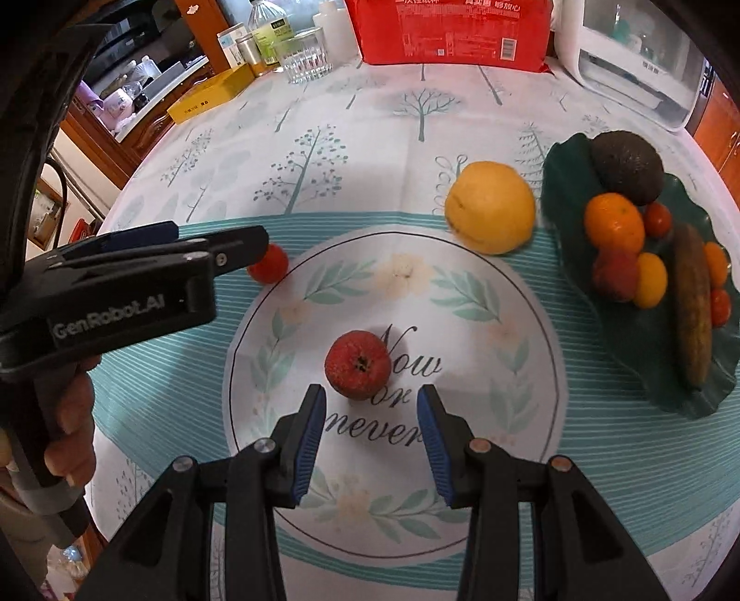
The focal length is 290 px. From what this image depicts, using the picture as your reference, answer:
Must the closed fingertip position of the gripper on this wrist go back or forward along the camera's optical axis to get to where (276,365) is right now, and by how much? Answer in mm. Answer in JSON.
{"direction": "forward", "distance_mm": 31}

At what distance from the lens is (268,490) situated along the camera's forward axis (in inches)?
2.54

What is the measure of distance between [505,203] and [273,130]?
281 millimetres

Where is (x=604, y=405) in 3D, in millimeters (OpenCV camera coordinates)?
(134, 50, 115)

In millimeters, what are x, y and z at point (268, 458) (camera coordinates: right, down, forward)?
(-30, 42, 72)

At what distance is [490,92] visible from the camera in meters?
0.230

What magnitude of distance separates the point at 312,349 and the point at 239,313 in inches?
2.48

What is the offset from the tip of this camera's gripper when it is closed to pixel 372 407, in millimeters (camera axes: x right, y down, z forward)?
(-1, 10, 14)

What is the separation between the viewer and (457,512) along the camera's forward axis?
11.5 cm

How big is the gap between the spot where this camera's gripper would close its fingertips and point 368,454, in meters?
0.034

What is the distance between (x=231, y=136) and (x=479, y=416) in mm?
408

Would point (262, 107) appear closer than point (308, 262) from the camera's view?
No

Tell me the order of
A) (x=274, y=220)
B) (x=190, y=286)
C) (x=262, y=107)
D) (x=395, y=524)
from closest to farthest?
(x=190, y=286), (x=395, y=524), (x=274, y=220), (x=262, y=107)

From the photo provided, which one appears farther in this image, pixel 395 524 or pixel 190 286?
pixel 395 524

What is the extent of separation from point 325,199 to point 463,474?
7.77 inches

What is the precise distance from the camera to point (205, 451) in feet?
0.488

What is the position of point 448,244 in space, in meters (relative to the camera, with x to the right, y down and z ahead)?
(0.048, -0.046, 0.168)

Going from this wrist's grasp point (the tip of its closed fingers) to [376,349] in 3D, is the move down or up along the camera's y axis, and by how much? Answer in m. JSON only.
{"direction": "up", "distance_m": 0.022}

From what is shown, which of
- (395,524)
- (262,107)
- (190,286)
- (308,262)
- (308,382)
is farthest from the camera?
(262,107)

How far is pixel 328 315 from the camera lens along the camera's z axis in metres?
0.166

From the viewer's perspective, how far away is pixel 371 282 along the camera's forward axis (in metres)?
0.168

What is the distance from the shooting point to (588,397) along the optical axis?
12.0cm

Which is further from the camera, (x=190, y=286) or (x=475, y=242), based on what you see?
(x=475, y=242)

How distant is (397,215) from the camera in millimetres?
182

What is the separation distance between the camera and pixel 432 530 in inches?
4.47

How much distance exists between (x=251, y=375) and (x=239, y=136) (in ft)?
1.004
